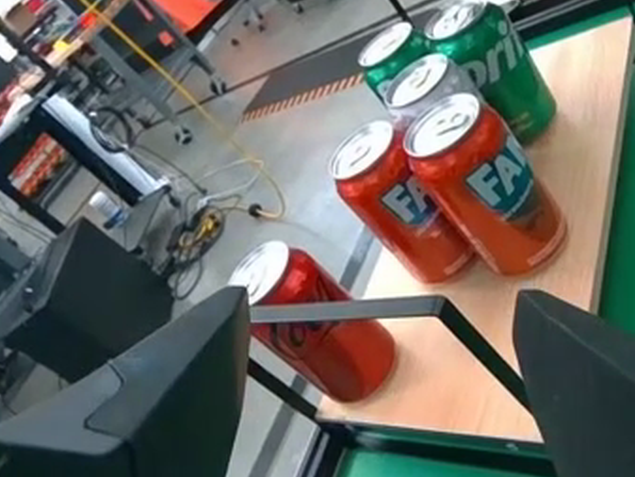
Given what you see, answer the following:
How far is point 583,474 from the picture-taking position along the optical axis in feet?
0.277

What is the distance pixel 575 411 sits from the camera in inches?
3.36

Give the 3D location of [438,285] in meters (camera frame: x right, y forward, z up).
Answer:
(0.092, 0.468, -0.036)

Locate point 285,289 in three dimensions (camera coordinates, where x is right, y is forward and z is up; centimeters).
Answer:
(-2.0, 38.4, -3.1)

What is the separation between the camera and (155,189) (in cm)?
361.7

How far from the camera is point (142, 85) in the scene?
4306 mm

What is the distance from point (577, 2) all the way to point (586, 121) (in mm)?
259

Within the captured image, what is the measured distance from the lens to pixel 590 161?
1.479 feet

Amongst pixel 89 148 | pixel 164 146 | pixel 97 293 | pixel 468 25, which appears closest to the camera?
pixel 468 25

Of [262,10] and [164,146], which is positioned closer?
[164,146]

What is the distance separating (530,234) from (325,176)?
90.90 inches

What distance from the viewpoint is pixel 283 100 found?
11.809 feet

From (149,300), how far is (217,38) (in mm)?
3595

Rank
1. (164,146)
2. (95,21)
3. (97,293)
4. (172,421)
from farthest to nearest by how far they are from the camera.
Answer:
(164,146)
(95,21)
(97,293)
(172,421)

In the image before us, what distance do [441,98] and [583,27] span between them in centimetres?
33.3

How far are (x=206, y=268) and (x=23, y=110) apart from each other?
4.112 feet

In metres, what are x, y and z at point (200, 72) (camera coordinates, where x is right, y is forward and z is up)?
(-0.952, 4.942, 1.357)

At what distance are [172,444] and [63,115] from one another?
11.650 feet

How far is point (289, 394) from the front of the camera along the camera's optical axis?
0.459 m

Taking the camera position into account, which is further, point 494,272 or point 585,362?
point 494,272

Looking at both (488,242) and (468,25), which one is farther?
(468,25)

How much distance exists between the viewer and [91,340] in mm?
2305

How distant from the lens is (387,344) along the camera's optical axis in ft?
1.452
